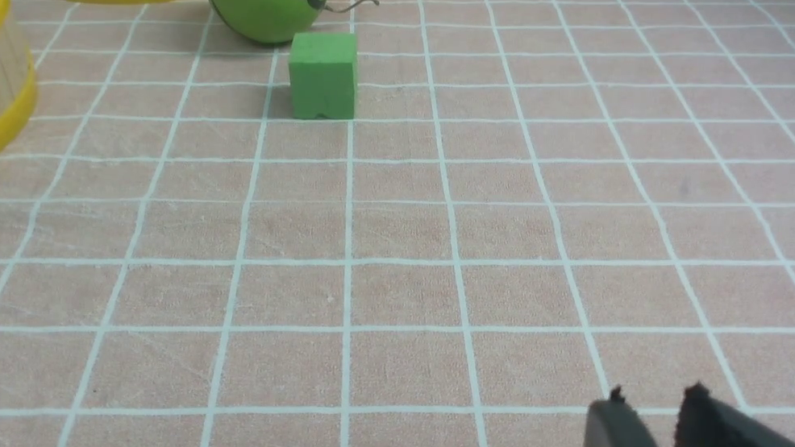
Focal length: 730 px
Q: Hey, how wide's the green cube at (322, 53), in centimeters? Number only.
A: 3.5
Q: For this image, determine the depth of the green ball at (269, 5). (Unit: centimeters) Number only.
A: 43.0
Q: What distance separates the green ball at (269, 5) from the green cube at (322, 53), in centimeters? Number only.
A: 6.8
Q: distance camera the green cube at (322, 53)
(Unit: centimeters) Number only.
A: 38.8
